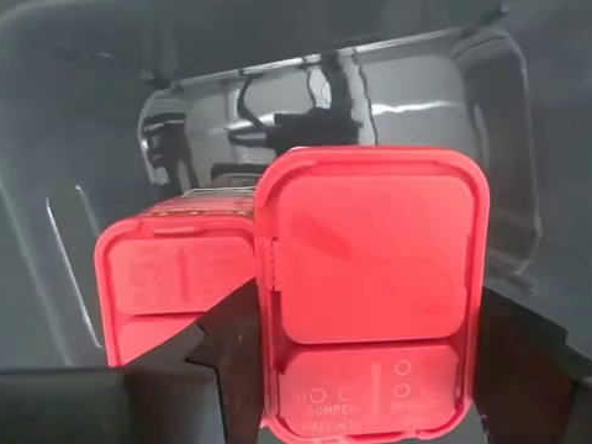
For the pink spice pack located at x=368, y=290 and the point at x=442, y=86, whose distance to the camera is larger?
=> point at x=442, y=86
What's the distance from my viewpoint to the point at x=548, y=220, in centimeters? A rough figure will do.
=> 18
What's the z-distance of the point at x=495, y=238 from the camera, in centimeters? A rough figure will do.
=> 19
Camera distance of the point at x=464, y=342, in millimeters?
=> 81
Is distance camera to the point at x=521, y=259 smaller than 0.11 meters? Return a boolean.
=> False
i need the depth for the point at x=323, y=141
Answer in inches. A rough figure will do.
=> 7
